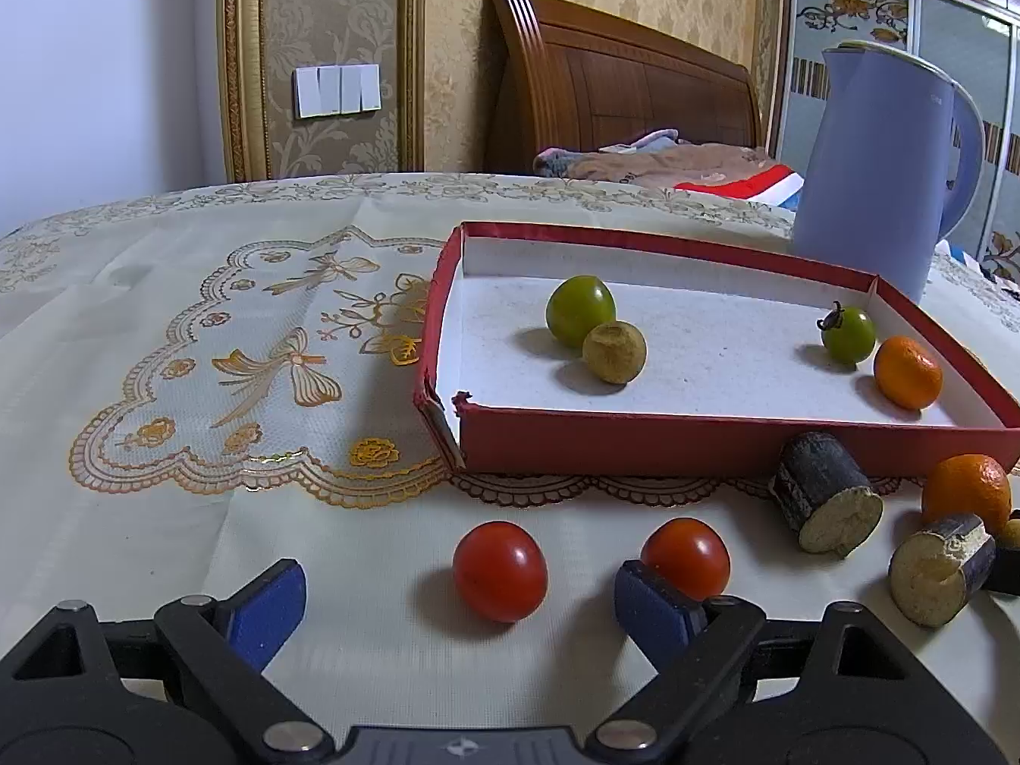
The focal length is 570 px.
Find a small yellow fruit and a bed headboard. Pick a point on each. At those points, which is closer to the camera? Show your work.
Small yellow fruit: at (616, 351), depth ≈ 23.5 cm
Bed headboard: at (590, 80), depth ≈ 119.1 cm
Compare the depths: 23.5 < 119.1
Closer: small yellow fruit
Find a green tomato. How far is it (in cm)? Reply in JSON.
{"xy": [582, 303], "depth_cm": 25.5}
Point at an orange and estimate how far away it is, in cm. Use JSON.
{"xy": [906, 371], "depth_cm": 23.1}
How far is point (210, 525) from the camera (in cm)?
17.4
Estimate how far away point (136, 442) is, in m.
0.207
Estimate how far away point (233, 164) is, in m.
0.759
